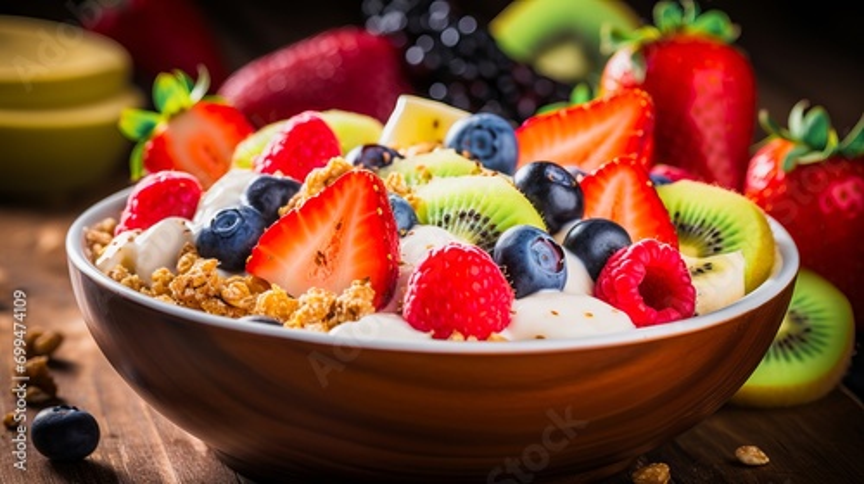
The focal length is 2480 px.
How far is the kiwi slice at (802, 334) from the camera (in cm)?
65.6
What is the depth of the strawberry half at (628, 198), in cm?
60.1
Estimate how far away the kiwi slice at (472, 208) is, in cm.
58.8
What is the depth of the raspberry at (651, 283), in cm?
56.8
